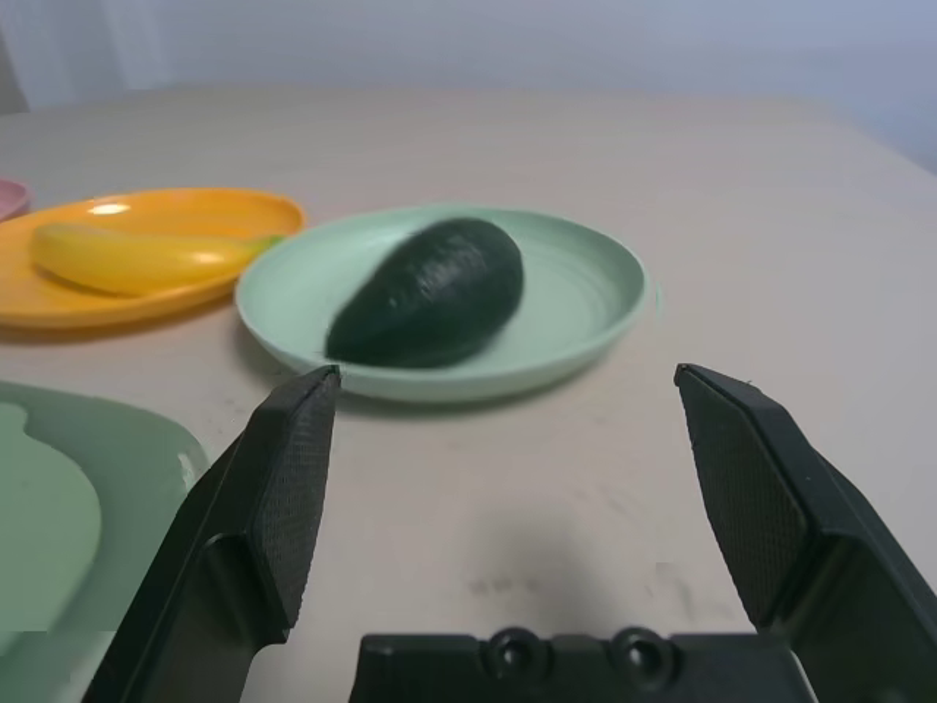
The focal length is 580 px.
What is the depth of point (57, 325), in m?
0.268
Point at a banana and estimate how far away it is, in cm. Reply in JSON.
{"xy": [103, 259], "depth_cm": 29.9}
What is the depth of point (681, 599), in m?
0.168
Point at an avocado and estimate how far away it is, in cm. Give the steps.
Pixel: (444, 293)
Edges: (381, 263), (481, 349)
Size in pixels = √((481 − 381)² + (349 − 263)²) = 132 px
Physical size ≈ 5.3 cm
Distance = focal length × physical size ÷ size in pixels = 580 × 5.3 ÷ 132 = 23.3 cm
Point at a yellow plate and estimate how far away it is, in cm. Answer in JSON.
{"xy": [34, 300], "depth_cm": 29.1}
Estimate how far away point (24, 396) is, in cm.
23.4
